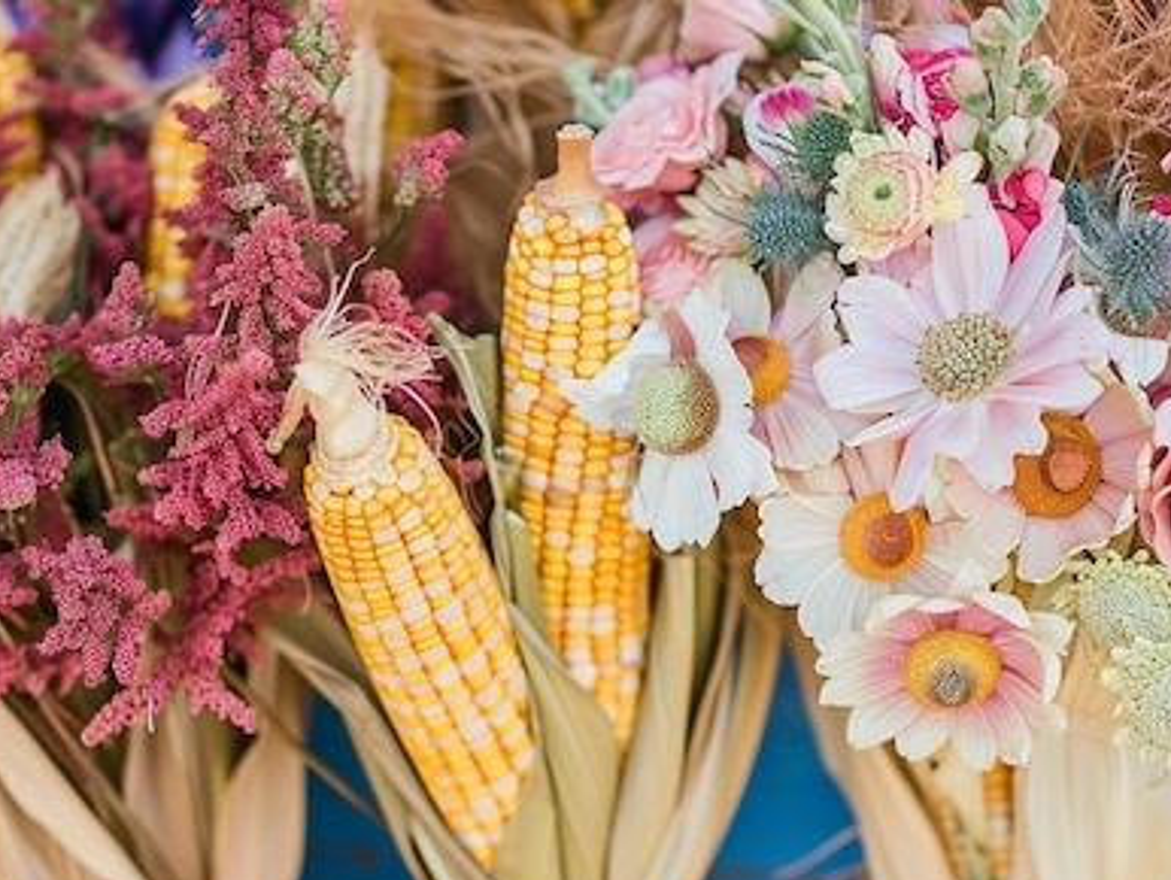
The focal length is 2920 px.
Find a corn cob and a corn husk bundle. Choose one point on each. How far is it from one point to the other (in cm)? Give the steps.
Corn cob: pixel (556, 441), depth ≈ 82.9 cm
Corn husk bundle: pixel (538, 793), depth ≈ 86.3 cm
Gap in the image plane ≈ 10.2 cm
Depth gap = 86.3 − 82.9 = 3.4 cm
Straight-line distance = √(gap in the image plane² + depth gap²) = √(10.2² + 3.4²) = 10.8 cm
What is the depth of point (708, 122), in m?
0.836
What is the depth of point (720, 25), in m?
0.862
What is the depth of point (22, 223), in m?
0.894
